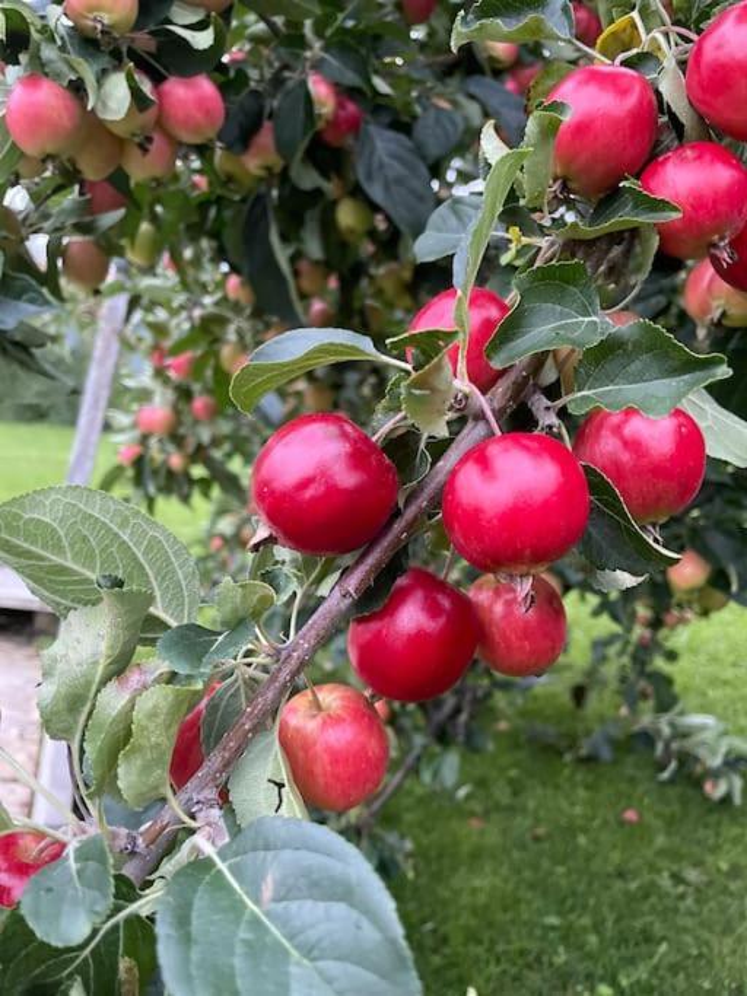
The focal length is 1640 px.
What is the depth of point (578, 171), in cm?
75.3
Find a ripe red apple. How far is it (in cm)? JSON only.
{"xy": [323, 484], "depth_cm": 67.9}
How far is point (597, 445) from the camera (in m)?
0.720
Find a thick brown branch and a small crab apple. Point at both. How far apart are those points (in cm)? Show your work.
Thick brown branch: at (326, 623), depth ~ 68.8 cm
Small crab apple: at (515, 503), depth ~ 65.0 cm
Gap across the image ~ 9.1 cm
Depth gap = 68.8 - 65.0 = 3.8 cm
Distance = sqrt(gap across the image**2 + depth gap**2) = sqrt(9.1**2 + 3.8**2) = 9.9 cm
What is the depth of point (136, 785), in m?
0.644
